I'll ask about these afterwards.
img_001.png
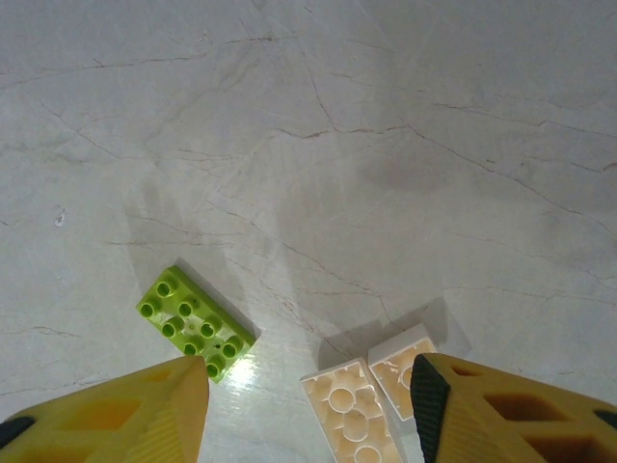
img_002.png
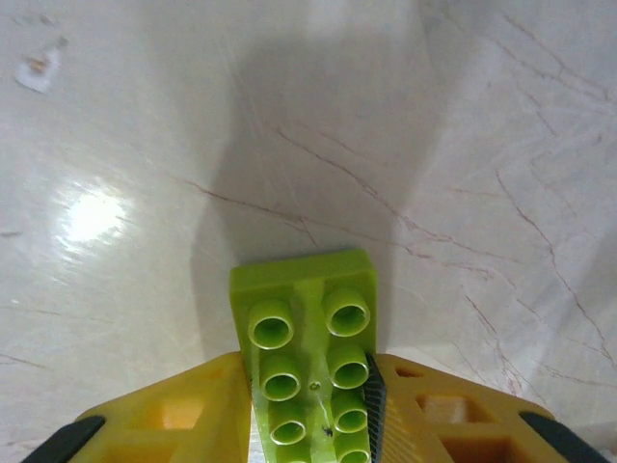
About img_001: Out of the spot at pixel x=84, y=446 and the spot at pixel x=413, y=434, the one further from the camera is the spot at pixel x=413, y=434.
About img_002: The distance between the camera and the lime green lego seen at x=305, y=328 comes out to 8.3 cm.
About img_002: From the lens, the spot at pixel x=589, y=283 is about 10.3 cm away.
